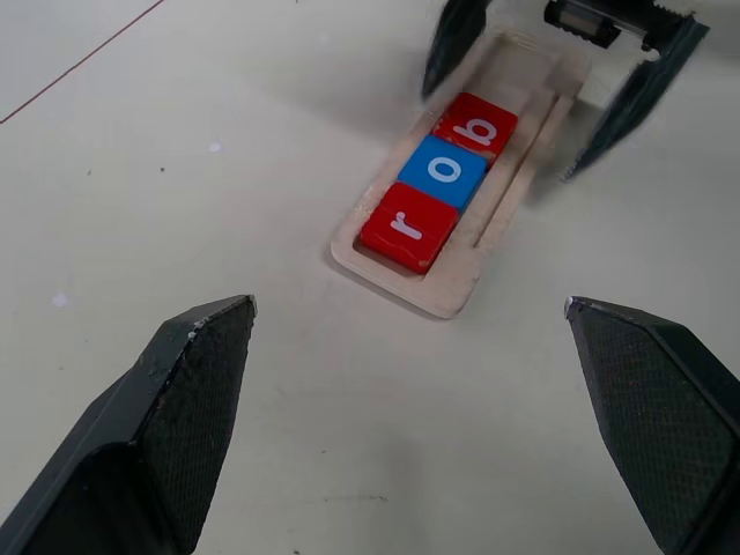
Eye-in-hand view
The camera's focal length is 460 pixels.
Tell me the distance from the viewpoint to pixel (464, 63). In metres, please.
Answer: 0.238 metres or so.
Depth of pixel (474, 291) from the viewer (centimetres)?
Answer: I'd say 18.4 centimetres.
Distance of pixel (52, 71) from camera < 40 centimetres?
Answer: Yes
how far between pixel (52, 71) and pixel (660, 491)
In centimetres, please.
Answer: That's roughly 30.2 centimetres.
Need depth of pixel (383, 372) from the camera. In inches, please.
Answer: 6.7 inches, roughly.
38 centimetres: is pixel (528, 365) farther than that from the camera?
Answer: No
